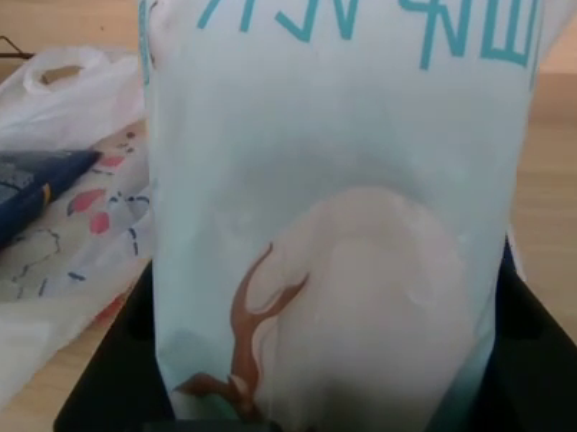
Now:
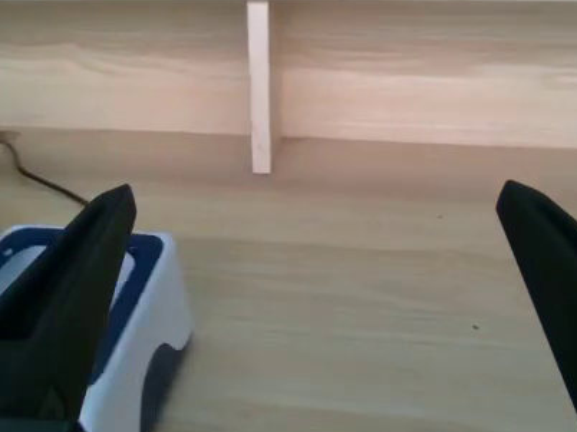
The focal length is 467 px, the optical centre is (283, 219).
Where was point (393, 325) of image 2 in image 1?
out of view
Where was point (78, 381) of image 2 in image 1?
on the gripper
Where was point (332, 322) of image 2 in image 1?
[561, 257]
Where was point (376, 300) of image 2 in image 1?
out of view
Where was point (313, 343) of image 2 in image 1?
[555, 278]
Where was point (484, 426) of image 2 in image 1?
out of view
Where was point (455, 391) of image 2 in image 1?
out of view
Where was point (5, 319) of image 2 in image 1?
on the gripper
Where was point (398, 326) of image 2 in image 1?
out of view
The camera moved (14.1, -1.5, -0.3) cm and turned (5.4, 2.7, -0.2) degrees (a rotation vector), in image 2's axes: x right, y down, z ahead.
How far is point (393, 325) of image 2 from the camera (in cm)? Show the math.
Same point in image 1: out of view, so can't triangulate
Depth by eye ~ 32.3 cm
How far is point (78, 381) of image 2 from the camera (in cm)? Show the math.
Same point in image 1: it moves with the camera, so can't triangulate
Depth by eye ~ 8.7 cm
